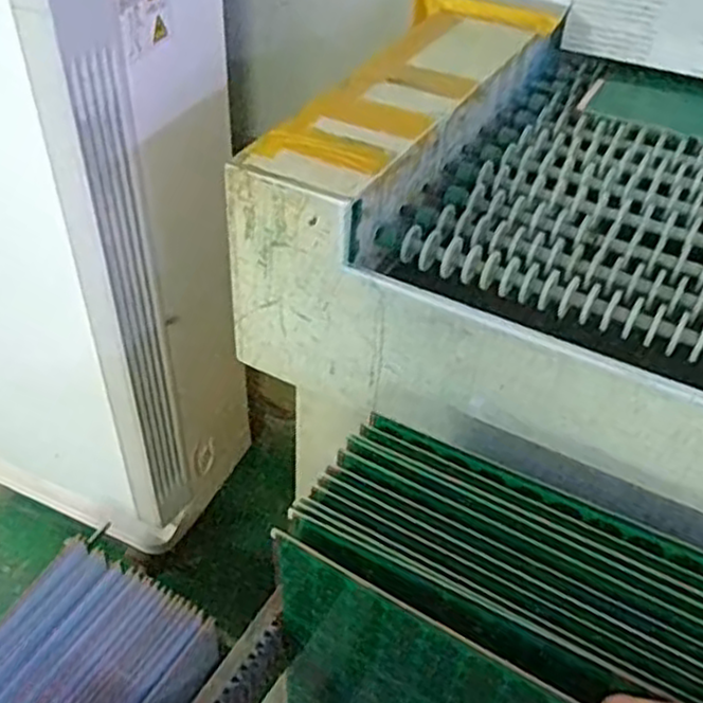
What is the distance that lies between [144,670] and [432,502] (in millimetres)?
736

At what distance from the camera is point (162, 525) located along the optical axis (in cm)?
162.9

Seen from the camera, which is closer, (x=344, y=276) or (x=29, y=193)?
(x=344, y=276)

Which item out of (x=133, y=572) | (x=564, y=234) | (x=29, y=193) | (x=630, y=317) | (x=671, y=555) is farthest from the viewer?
(x=29, y=193)

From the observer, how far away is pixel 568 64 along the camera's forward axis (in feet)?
4.152

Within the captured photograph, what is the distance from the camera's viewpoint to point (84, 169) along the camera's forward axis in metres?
1.075

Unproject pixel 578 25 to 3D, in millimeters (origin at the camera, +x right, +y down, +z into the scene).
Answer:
(324, -468, 1203)

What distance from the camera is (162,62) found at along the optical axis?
113.5 centimetres

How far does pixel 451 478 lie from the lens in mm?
742

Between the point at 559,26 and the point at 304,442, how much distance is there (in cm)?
71.1

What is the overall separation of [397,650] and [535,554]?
33.2 centimetres

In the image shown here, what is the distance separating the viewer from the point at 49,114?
3.367 ft

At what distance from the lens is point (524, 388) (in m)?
0.769

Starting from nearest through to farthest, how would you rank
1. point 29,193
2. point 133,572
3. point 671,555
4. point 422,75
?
point 671,555 → point 422,75 → point 133,572 → point 29,193

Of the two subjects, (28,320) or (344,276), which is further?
(28,320)

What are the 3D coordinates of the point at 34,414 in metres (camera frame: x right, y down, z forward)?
(-0.763, 0.151, 1.768)

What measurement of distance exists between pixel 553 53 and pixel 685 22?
18.7cm

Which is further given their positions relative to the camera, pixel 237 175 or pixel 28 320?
pixel 28 320

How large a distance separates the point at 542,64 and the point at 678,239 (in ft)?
1.571

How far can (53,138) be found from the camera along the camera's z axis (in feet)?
3.438

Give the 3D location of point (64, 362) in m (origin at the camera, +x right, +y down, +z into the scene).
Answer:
(-0.678, 0.026, 1.751)

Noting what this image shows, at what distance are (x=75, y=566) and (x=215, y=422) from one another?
470 mm

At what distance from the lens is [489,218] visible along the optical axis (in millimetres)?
894
